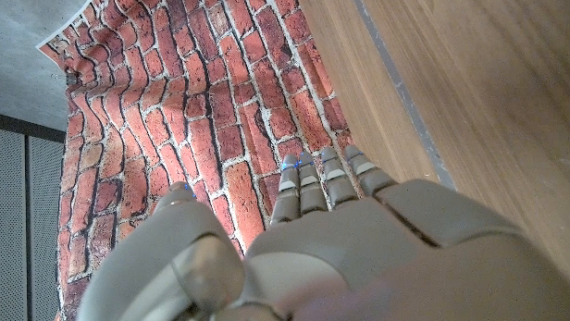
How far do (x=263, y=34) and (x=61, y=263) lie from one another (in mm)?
799

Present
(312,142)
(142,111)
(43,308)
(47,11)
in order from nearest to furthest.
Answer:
(312,142) < (142,111) < (47,11) < (43,308)

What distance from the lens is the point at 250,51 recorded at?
0.64 m

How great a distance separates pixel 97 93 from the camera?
0.67 meters

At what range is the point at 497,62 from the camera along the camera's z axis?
0.13m

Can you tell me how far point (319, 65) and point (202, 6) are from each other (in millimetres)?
452

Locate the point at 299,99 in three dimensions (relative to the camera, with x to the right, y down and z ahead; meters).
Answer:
(0.037, -0.150, 0.554)

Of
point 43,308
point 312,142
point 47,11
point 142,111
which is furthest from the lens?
point 43,308

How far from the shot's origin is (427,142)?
0.22 meters

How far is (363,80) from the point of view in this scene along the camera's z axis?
32.8 centimetres

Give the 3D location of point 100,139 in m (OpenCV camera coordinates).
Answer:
(-0.613, -0.065, 0.664)

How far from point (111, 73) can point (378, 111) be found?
0.92 meters

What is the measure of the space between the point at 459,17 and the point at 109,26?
0.99m

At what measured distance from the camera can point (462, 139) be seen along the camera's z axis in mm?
173

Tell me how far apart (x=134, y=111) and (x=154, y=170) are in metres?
0.17

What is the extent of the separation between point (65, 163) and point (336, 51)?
0.86 metres

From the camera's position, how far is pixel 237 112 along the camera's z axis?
1.778 feet

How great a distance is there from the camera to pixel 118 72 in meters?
0.74

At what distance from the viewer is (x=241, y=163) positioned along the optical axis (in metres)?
0.49

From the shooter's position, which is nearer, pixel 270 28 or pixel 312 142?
pixel 312 142

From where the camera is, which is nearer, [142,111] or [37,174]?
[142,111]

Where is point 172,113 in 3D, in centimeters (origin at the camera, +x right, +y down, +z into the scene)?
(-31.1, -11.9, 55.9)
